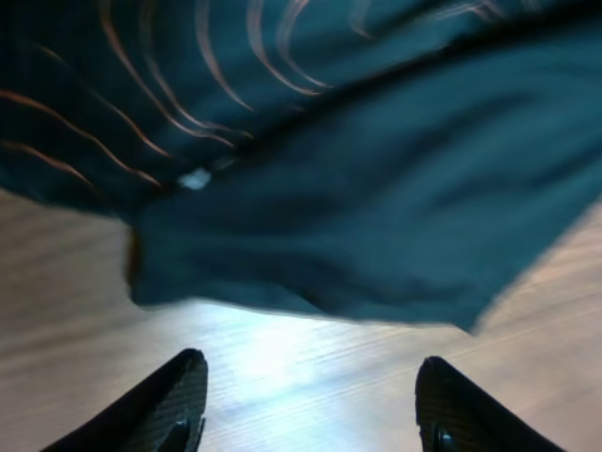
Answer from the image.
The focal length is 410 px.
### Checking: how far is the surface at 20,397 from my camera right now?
15.6 centimetres

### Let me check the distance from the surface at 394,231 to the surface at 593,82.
8.8 centimetres

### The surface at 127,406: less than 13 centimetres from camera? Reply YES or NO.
YES

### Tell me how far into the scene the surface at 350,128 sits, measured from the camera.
12.6 centimetres

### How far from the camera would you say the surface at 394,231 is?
14.3 centimetres

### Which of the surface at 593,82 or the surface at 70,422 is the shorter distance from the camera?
The surface at 593,82

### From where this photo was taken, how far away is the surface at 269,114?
12.3 centimetres

